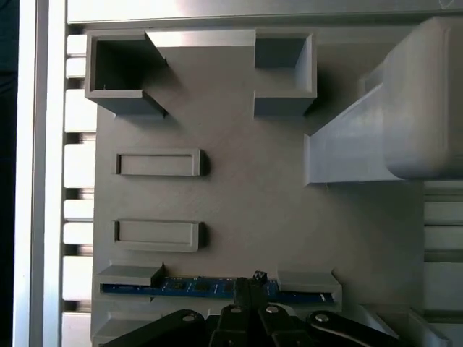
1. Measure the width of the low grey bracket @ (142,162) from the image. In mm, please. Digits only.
17
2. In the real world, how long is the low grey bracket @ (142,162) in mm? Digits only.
56
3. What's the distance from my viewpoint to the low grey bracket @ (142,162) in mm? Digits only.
183
